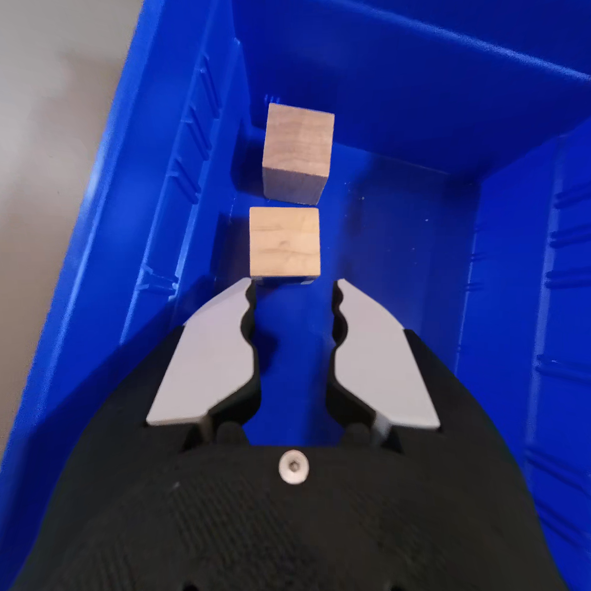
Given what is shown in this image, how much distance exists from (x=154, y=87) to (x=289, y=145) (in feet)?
0.249

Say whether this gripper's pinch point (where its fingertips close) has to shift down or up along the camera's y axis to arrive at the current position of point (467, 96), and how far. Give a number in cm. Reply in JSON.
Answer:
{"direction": "up", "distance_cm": 10.4}

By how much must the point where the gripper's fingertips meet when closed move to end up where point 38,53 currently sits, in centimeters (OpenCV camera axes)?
(-17.8, -16.2, 2.7)

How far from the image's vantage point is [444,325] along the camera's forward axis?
0.184 meters

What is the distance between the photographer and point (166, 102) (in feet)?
0.293

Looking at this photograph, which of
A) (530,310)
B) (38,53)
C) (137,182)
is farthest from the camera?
(38,53)

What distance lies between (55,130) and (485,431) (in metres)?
0.280

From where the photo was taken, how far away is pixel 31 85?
0.560 feet

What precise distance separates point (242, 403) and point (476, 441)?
0.196 feet

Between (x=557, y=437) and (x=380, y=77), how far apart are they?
20.5 centimetres

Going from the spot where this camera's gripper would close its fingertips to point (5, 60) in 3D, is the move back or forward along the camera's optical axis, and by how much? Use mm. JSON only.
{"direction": "forward", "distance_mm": 24}

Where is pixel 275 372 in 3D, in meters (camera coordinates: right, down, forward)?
(-0.014, 0.053, 0.169)

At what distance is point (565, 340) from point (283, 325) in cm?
15.2

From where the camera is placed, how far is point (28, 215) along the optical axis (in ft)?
0.539

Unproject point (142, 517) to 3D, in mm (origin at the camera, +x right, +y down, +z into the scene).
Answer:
(-27, 39, 43)

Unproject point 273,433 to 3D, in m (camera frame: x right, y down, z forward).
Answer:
(-0.015, 0.092, 0.166)

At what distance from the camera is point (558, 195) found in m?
0.142

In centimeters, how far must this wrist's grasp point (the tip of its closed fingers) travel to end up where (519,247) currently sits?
14.4

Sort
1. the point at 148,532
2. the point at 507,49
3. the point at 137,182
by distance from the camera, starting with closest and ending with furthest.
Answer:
the point at 148,532
the point at 137,182
the point at 507,49

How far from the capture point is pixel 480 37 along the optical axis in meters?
0.113

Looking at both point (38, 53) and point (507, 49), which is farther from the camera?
point (38, 53)

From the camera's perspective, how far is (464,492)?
0.166 ft

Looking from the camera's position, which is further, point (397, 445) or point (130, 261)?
point (130, 261)

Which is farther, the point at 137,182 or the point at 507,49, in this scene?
the point at 507,49

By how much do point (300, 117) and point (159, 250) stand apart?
111mm

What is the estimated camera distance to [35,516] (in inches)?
2.81

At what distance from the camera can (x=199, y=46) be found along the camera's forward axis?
4.04 inches
